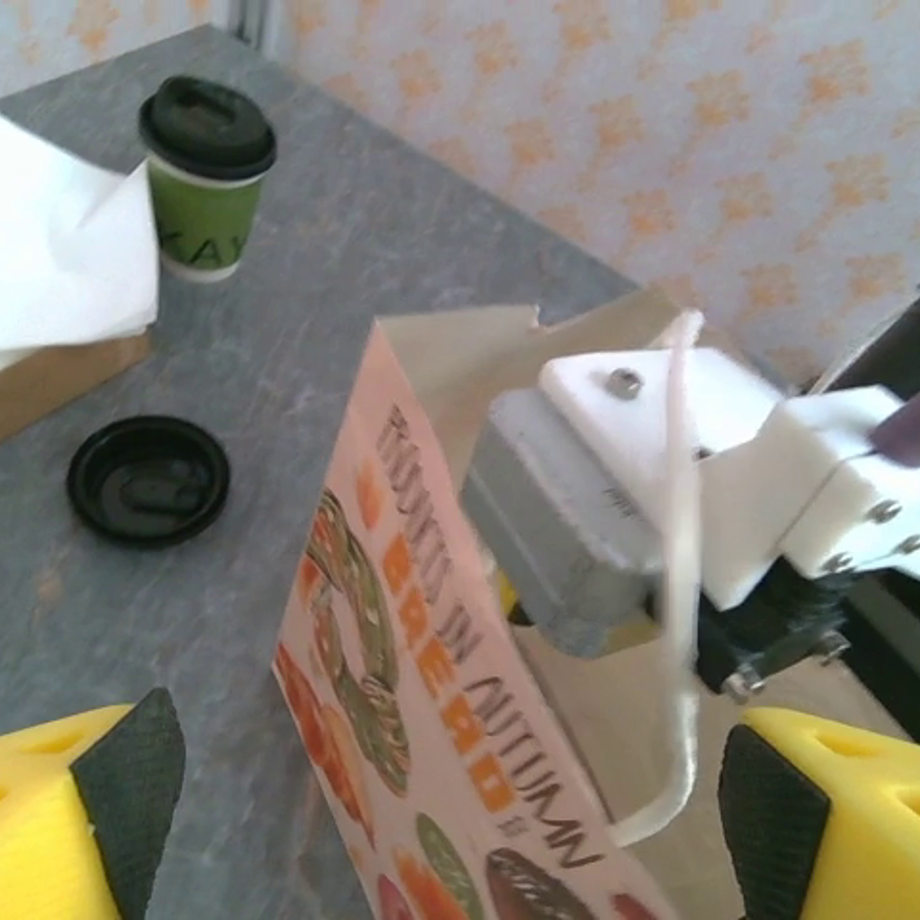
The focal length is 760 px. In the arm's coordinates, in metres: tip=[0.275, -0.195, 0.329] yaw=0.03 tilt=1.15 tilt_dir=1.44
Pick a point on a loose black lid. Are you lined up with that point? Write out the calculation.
Loose black lid: at (148, 476)
Going straight down, the gripper lands: below the picture
Error right in the picture ≈ -0.085 m
Error up in the picture ≈ 0.244 m
Picture right, in the arm's axes = (cos(yaw), sin(yaw)) = (cos(0.03), sin(0.03)) = (1.000, 0.030)
Picture up, in the arm's axes = (-sin(yaw), cos(yaw)) = (-0.030, 1.000)
Move = error right × picture right + error up × picture up = -0.085 × (1.000, 0.030) + 0.244 × (-0.030, 1.000) = (-0.092, 0.241) m
Target = tip + move = (0.275, -0.195) + (-0.092, 0.241) = (0.183, 0.046) m
Length of the move = √((-0.092)² + 0.241²) = 0.258 m
Lined up (within 0.02 m)? 0.258 ≥ 0.02, so no
